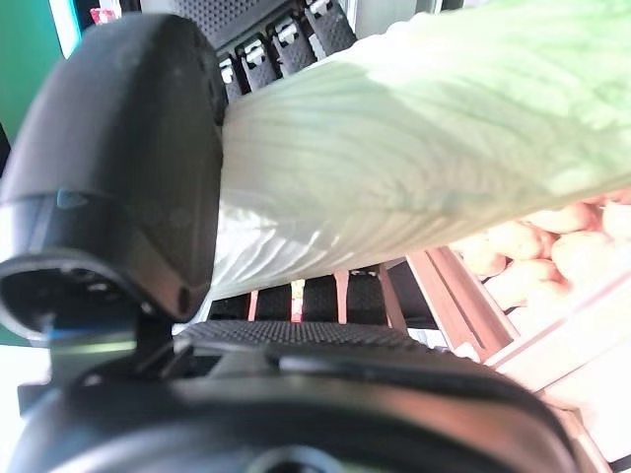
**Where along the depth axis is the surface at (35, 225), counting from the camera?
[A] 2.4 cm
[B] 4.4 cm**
[B] 4.4 cm

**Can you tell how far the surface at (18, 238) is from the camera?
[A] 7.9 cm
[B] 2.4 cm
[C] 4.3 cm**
[C] 4.3 cm

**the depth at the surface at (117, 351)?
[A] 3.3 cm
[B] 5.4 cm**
[B] 5.4 cm

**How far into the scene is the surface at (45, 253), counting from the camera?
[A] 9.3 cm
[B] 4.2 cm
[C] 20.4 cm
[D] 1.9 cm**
[B] 4.2 cm

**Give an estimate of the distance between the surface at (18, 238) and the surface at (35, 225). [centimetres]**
0.3 cm

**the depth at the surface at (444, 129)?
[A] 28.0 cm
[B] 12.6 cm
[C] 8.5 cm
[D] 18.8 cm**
[C] 8.5 cm

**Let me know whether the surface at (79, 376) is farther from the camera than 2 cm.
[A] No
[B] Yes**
[B] Yes

